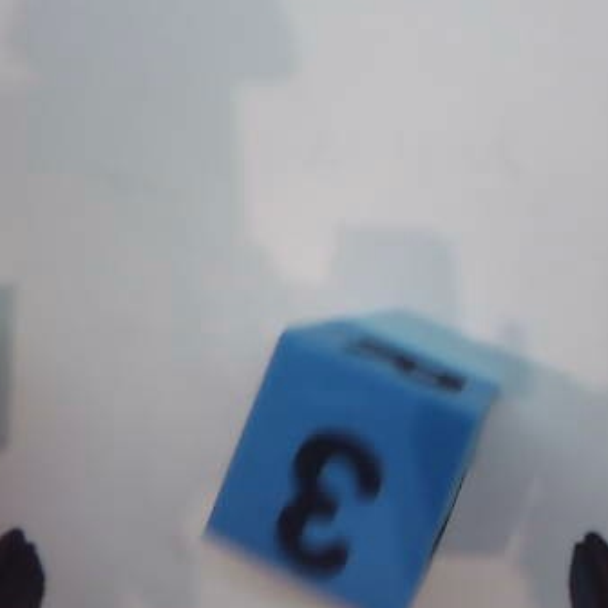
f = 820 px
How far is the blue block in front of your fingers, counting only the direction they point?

about 7.5 cm

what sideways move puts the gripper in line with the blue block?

0.2 cm to the right

